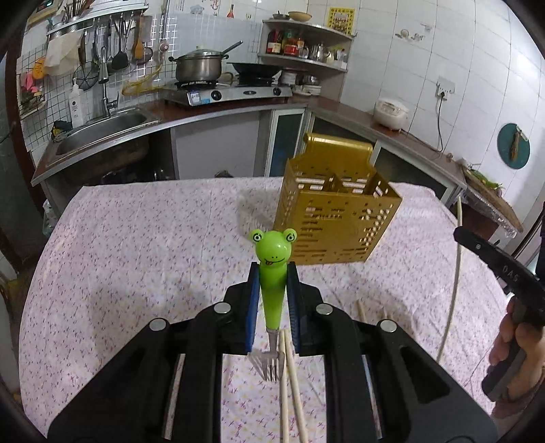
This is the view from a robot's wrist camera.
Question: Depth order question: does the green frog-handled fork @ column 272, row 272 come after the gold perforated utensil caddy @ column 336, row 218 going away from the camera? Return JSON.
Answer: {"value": false}

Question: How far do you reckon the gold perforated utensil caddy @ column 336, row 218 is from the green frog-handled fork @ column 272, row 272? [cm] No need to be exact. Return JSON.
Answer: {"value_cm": 16}

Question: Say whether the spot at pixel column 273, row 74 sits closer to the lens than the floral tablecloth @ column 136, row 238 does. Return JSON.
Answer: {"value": false}

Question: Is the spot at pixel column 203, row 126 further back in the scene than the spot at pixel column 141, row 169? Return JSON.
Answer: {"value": false}

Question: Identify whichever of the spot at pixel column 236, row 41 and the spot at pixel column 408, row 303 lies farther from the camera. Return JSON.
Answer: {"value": "spot at pixel column 236, row 41"}

